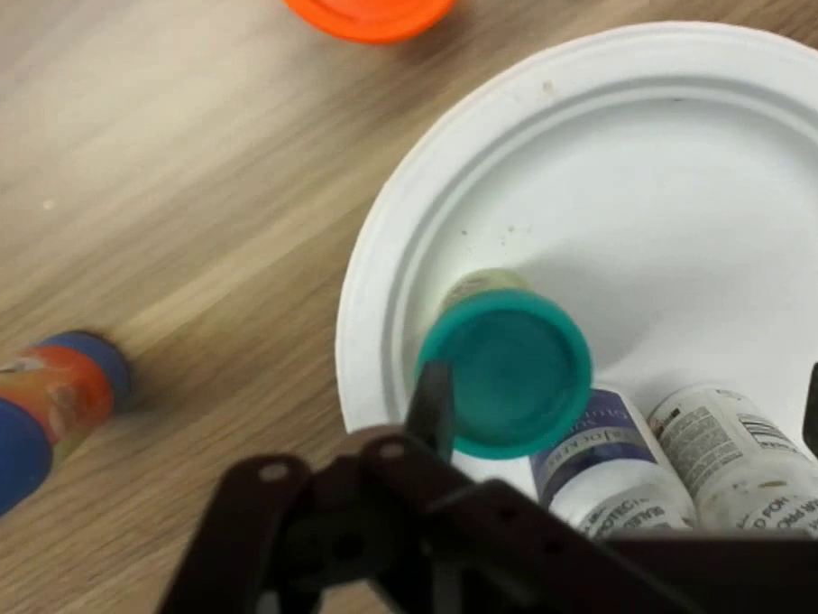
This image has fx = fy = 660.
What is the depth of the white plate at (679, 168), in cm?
23.9
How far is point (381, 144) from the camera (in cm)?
21.9
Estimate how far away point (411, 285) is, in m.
0.22
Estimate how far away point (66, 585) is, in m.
0.26
